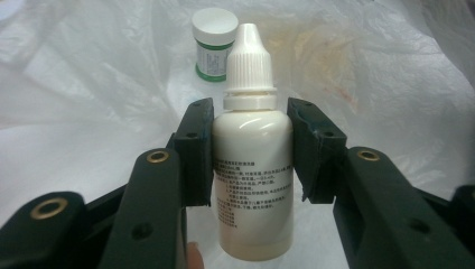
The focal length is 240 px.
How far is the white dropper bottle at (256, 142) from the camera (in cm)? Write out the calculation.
Actual size: about 2.6 cm
Edges: (213, 142), (291, 142)
Apparent size = 291 - 213 = 78 px
Distance from the camera = focal length * actual size / apparent size = 240 * 2.6 / 78 = 8.0 cm
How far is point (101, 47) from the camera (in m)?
0.248
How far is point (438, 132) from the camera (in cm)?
22.1
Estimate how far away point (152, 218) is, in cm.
4.6
